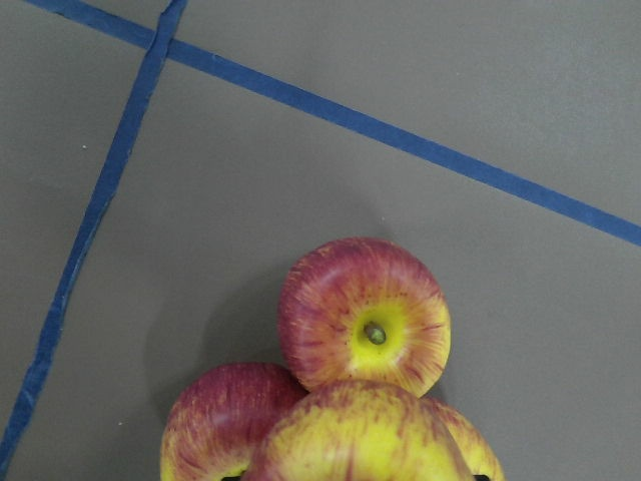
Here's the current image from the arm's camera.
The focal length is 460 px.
Input: Tell me how far into the scene point 338,196 sits, measured from the camera. [cm] Round it.
Output: ~23 cm
Input: Which is closer to the camera if you compare point 8,232 and the point @ 366,319?
Output: the point @ 366,319
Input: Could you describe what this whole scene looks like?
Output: Several red and yellow apples are clustered together at the bottom of the view on a plain gray surface. Strips of blue tape run across the surface and cross near the upper left.
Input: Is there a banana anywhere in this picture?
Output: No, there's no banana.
Input: How much distance separates the camera from point 221,323 in cm? Round it.
Output: ~22 cm
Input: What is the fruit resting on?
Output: The apples appear to be resting on a gray surface marked with blue tape.
